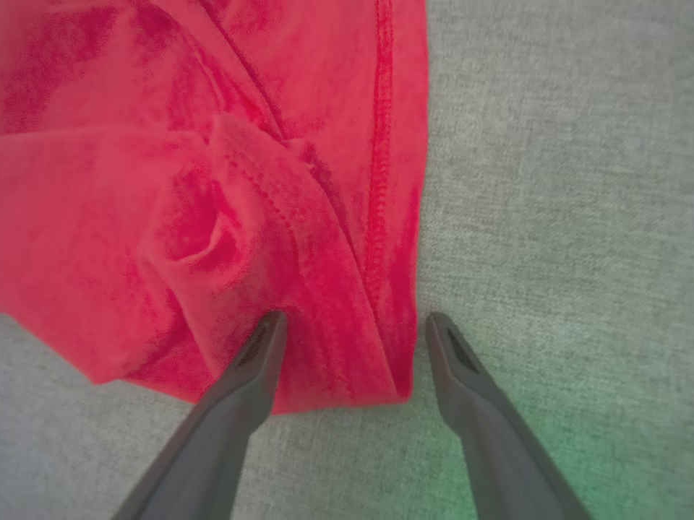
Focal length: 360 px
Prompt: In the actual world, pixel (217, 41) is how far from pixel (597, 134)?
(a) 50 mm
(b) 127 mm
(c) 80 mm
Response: b

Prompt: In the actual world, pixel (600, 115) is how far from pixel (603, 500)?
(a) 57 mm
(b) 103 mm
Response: b

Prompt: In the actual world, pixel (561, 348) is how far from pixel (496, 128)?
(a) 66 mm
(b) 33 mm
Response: a

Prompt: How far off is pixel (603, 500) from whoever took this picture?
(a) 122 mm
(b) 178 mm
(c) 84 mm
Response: c

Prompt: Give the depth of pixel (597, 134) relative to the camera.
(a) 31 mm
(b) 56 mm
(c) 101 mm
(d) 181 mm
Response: c

